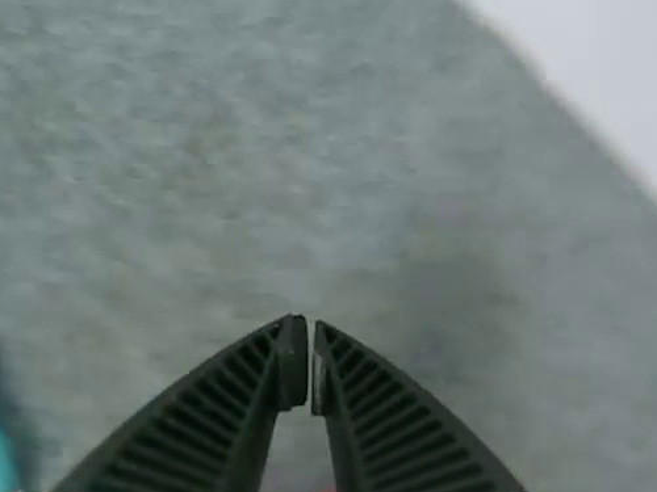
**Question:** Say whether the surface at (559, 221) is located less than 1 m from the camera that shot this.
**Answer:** yes

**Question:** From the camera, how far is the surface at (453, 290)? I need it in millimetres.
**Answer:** 361 mm

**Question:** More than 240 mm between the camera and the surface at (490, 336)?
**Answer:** yes

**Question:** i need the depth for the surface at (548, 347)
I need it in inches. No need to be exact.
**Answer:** 15 in

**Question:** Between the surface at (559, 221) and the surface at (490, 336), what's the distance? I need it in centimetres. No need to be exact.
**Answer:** 10 cm

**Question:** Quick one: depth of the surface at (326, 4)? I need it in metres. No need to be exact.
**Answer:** 0.35 m

